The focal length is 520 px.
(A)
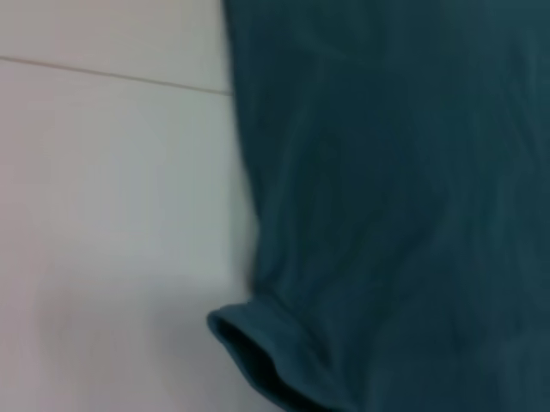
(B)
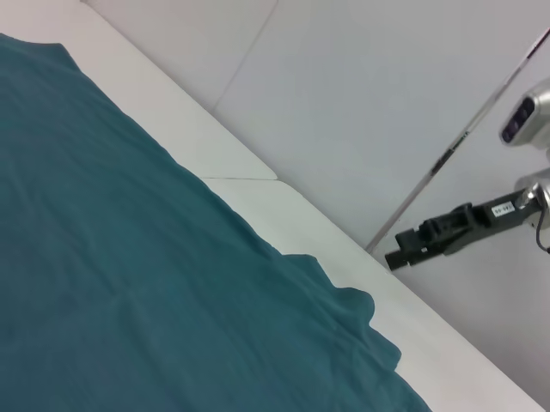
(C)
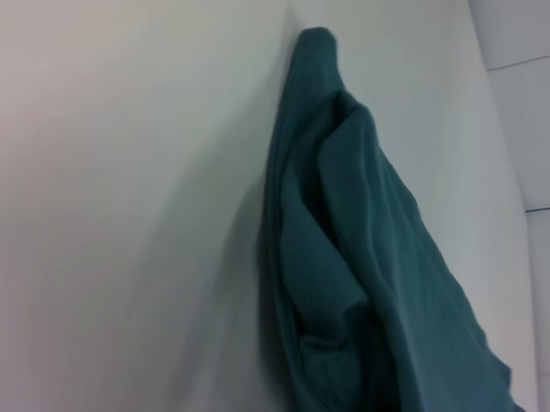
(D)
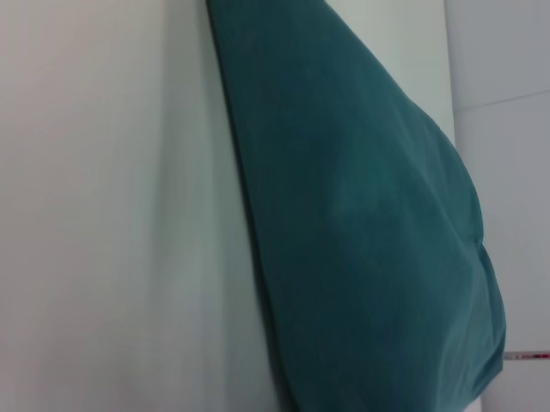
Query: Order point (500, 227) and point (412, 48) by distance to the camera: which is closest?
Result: Point (412, 48)
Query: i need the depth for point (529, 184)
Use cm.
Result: 71.0 cm
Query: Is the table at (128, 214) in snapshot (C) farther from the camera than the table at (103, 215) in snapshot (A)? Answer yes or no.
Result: No
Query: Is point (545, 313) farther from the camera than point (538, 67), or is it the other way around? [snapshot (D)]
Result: Point (538, 67)
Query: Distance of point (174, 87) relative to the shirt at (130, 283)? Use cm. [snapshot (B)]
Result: 59.7 cm
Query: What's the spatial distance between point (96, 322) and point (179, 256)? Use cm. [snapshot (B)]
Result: 13.4 cm
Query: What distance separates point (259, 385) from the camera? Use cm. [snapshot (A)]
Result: 25.7 cm
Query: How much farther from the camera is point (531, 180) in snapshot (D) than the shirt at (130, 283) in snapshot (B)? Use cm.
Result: 31.6 cm
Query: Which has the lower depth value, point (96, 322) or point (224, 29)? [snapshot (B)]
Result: Point (96, 322)
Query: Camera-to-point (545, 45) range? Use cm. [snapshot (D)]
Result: 75.8 cm
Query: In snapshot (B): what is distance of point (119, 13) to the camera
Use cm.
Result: 100.3 cm
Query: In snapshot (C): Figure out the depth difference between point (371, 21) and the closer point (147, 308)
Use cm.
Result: 23.7 cm
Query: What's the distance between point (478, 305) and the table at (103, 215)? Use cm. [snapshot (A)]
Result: 23.1 cm
